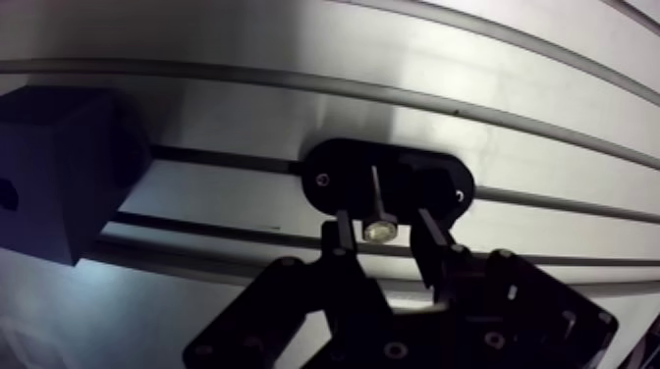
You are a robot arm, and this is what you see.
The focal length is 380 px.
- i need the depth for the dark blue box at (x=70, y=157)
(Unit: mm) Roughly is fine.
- ~148 millimetres.
